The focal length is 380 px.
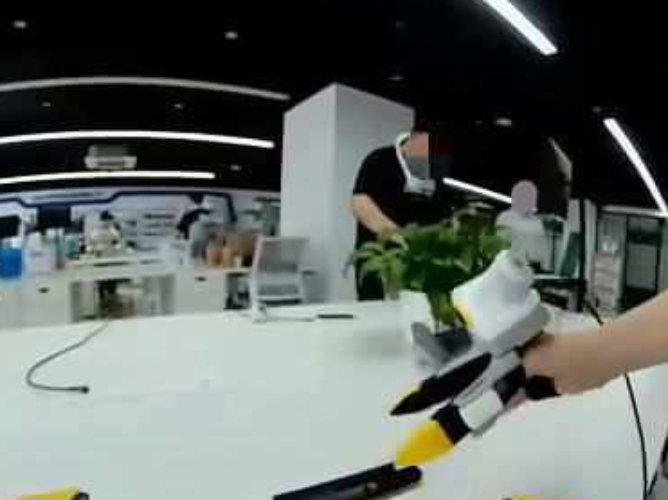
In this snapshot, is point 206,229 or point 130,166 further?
point 130,166

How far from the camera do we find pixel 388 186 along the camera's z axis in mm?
1567

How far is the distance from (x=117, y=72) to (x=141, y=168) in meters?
1.95

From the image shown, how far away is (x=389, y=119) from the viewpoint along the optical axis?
11.374 ft

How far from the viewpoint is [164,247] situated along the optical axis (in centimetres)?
315.2

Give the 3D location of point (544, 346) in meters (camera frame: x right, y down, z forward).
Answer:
(0.175, 0.071, 0.271)

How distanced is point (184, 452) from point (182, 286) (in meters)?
2.40

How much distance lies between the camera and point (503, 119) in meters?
3.64

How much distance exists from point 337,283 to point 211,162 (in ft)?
9.45

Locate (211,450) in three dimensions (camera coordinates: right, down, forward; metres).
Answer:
(-0.133, 0.217, 0.359)

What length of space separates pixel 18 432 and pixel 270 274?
2.54 m

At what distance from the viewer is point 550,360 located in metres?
0.26

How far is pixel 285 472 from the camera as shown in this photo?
33.2 cm

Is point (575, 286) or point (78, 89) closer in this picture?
point (575, 286)

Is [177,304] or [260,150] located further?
[260,150]

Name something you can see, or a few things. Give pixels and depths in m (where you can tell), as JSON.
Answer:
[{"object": "cable", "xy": [31, 373]}, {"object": "plant", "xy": [434, 258], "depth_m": 0.774}, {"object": "large white table", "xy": [173, 423], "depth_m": 0.408}, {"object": "counter", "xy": [155, 459], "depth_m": 0.322}]

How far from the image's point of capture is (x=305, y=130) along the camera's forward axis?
11.767ft

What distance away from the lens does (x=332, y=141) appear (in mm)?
3226
